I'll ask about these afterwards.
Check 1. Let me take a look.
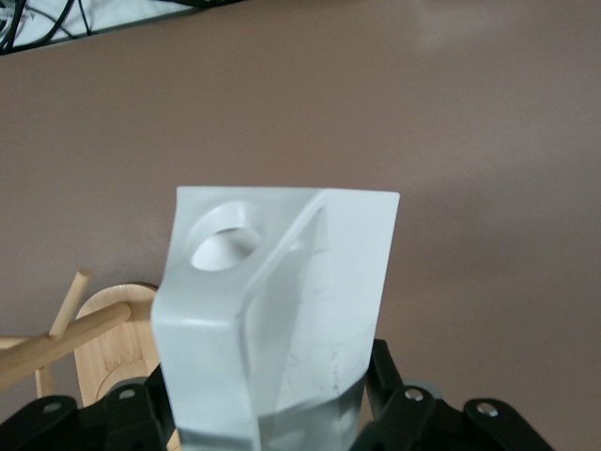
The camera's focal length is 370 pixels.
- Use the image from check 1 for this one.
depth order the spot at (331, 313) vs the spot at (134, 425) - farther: The spot at (331, 313)
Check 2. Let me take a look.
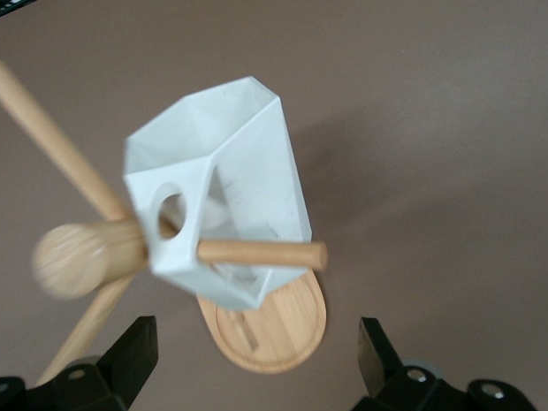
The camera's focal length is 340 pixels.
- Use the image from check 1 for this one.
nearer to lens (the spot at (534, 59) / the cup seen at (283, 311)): The cup seen at (283, 311)
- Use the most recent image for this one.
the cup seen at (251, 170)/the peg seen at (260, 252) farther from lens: The cup
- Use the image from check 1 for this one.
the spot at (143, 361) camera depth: 42 cm
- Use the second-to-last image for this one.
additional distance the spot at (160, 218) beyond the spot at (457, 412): 32 cm
